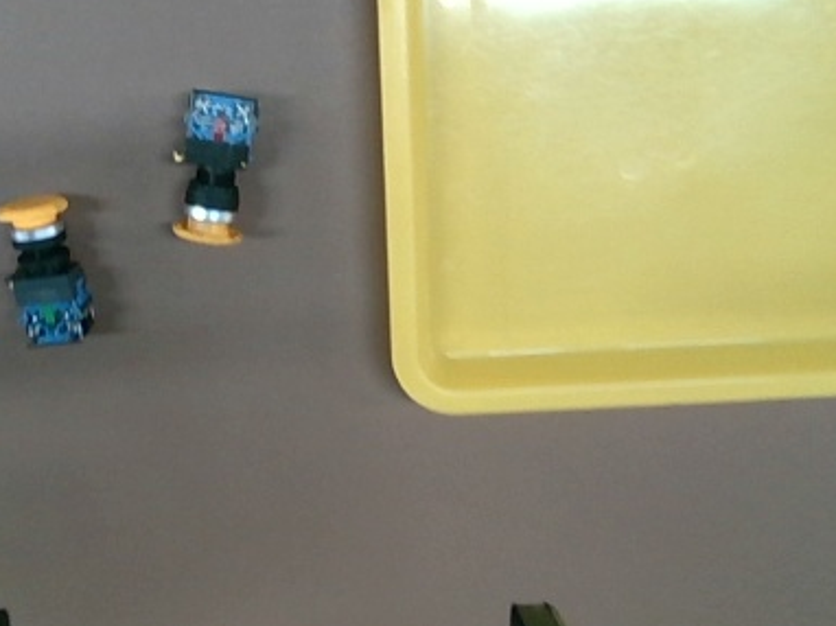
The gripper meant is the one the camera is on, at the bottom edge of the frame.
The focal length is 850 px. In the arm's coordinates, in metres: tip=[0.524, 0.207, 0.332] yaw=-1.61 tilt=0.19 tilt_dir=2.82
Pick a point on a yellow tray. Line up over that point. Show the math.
Yellow tray: at (686, 132)
Spot straight below the gripper: (323, 244)
Offset right in the image: about 0.198 m
Offset up in the image: about 0.062 m
Image right, in the arm's axes = (cos(yaw), sin(yaw)) = (cos(-1.61), sin(-1.61)) = (-0.039, -0.999)
Image up, in the arm's axes = (-sin(yaw), cos(yaw)) = (0.999, -0.039)
Move = offset right * image right + offset up * image up = 0.198 * (-0.039, -0.999) + 0.062 * (0.999, -0.039) = (0.054, -0.200) m
Target = tip + move = (0.524, 0.207) + (0.054, -0.200) = (0.578, 0.007) m
Length of the move = sqrt(0.054^2 + (-0.200)^2) = 0.207 m
Already lined up (within 0.02 m)? 0.207 >= 0.02, so no
